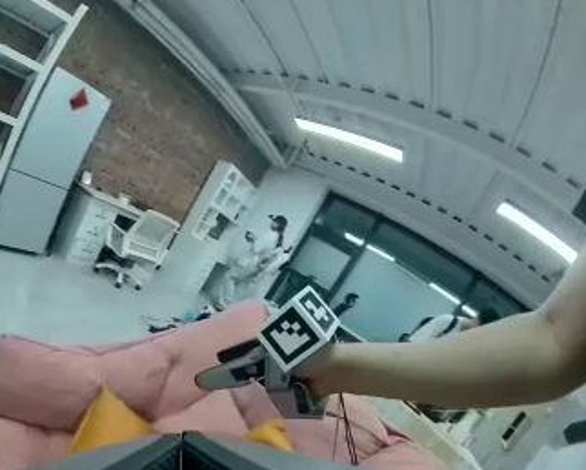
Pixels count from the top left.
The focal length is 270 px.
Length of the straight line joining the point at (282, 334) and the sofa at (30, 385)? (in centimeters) 47.9
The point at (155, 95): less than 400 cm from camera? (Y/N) Y
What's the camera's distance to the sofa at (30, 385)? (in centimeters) 28.9
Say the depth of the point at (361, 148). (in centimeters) 400.9
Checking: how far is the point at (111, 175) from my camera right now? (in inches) 106.2
